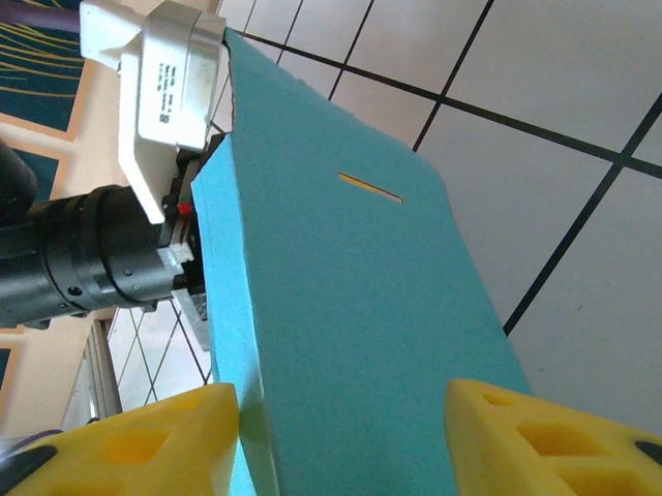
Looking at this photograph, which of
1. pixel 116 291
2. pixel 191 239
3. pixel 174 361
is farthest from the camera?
pixel 174 361

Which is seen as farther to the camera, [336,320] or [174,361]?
[174,361]

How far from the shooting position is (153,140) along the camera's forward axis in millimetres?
150

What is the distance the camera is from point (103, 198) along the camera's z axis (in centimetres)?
18.9

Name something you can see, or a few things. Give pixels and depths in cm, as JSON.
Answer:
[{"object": "teal panel", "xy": [352, 310], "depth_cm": 12.1}]

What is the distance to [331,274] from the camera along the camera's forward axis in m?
0.122

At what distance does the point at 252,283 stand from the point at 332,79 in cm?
24.4

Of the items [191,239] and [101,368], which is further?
[101,368]

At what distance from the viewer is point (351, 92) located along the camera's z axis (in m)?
0.285

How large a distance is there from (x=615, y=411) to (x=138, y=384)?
0.527m

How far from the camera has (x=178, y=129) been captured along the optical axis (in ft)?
0.483

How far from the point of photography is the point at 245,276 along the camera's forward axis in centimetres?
10.3

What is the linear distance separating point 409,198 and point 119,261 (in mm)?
132

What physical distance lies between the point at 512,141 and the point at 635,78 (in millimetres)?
50

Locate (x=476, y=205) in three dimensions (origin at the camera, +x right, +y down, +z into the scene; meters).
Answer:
(0.071, -0.023, 0.200)

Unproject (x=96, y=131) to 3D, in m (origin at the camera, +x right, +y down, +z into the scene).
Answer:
(-0.340, -0.175, 0.588)

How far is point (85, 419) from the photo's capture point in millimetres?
681

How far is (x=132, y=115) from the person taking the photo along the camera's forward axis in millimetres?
142
